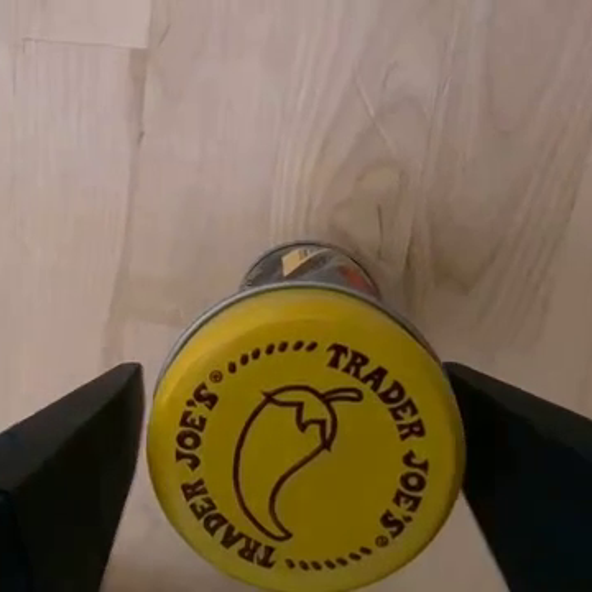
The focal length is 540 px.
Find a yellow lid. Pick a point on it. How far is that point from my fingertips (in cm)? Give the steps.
Where the fingertips would meet: at (285, 394), depth ≈ 11.0 cm
Yellow lid: at (306, 431), depth ≈ 7.4 cm
Ahead = object depth - fingertip depth = 7.4 - 11.0 = -3.6 cm
Right of the fingertips ≈ 0.0 cm
Down from the fingertips ≈ -0.1 cm
Total distance = √(ahead² + right² + down²) = √((-3.6)² + 0.0² + (-0.1)²) = 3.6 cm
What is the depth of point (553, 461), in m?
0.071
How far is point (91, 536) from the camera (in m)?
0.081
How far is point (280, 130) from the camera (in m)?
0.172
